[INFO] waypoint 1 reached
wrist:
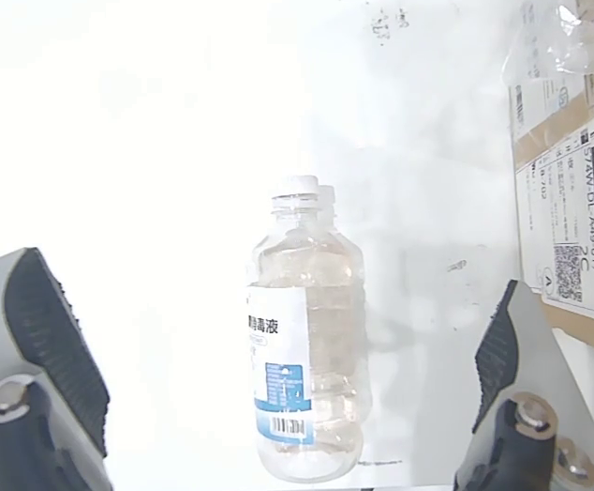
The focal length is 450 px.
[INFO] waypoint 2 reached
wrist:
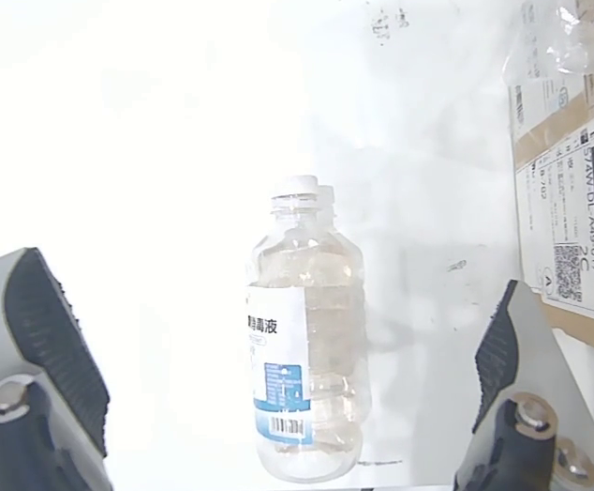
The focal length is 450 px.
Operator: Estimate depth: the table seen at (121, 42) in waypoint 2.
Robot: 33.0 centimetres or so.
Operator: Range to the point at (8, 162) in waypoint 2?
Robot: About 34.6 centimetres.
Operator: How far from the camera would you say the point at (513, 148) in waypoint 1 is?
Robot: The depth is 29.1 centimetres.
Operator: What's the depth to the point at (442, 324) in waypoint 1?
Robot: Depth: 30.1 centimetres.
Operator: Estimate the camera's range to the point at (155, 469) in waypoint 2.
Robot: 33.3 centimetres.
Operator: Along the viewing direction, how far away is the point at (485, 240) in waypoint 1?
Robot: I'd say 29.6 centimetres.
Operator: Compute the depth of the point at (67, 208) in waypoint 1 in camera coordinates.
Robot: 33.9 centimetres from the camera.
